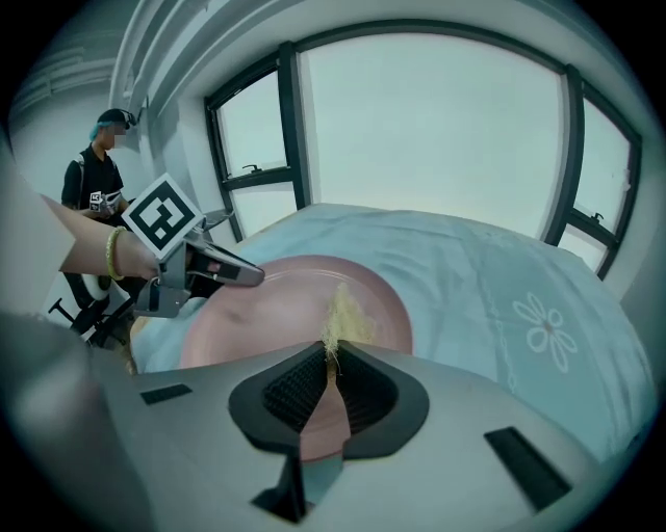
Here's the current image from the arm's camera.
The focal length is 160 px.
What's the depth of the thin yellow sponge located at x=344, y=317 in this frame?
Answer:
12 centimetres
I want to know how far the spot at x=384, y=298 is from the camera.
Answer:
18 centimetres
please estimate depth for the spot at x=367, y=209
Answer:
56 centimetres
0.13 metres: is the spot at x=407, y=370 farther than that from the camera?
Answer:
No
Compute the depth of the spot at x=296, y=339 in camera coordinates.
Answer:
17 centimetres
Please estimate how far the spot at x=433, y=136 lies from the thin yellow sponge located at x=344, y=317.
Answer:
96 centimetres
